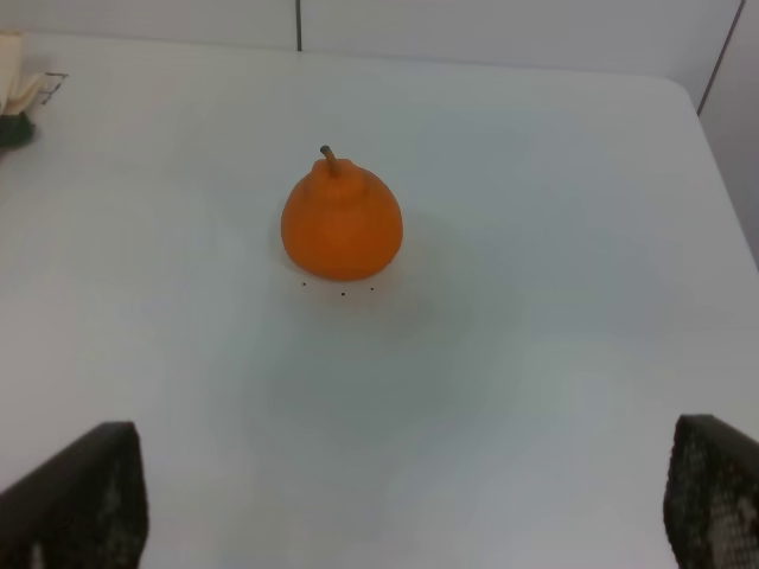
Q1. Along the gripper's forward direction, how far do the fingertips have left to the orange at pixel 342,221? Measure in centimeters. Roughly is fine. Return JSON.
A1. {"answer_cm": 34}

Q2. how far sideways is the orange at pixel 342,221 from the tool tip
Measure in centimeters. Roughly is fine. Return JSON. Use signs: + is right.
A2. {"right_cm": -2}

